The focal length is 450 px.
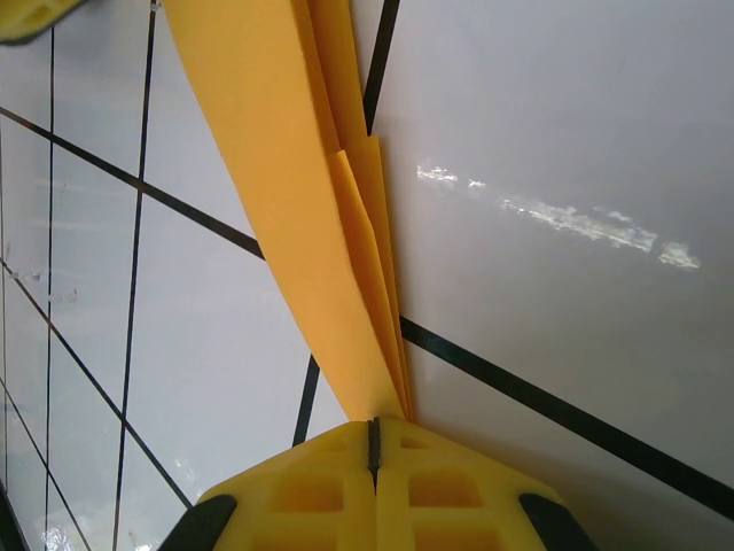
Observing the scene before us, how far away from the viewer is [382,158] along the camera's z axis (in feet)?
0.295

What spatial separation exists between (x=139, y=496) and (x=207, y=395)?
0.083m

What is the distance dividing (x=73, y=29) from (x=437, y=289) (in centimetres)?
20.1

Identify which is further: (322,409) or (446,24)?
(322,409)

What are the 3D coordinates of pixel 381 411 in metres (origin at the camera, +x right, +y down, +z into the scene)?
(0.003, 0.027, 0.092)

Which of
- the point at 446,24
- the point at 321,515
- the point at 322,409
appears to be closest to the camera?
the point at 321,515

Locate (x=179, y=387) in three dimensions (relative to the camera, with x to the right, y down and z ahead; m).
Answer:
(-0.064, 0.037, 0.155)

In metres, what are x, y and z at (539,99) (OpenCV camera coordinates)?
(0.027, -0.028, 0.069)

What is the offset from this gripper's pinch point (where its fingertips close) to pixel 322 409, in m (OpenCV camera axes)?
(-0.013, -0.004, 0.016)

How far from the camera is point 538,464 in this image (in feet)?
0.246

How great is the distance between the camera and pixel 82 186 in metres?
0.198

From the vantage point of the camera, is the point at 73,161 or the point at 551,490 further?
the point at 73,161

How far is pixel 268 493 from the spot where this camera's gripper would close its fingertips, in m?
0.033

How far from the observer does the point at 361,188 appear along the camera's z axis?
0.288 ft

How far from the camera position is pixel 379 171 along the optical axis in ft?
0.285

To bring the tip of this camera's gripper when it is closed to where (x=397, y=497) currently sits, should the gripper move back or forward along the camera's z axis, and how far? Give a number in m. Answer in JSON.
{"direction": "back", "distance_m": 0.031}

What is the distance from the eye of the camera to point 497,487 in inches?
2.53

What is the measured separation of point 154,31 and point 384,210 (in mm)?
114

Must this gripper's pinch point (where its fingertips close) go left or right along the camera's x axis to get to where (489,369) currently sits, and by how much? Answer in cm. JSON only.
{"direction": "right", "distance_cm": 1.9}

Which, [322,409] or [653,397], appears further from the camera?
[322,409]

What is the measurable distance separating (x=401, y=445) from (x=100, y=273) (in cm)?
16.9

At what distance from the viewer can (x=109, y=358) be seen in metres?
0.195

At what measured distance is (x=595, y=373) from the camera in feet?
0.222

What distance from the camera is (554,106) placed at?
0.068m

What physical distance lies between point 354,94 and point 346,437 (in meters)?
0.065

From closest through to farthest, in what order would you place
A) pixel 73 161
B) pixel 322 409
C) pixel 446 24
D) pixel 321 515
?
pixel 321 515 < pixel 446 24 < pixel 322 409 < pixel 73 161
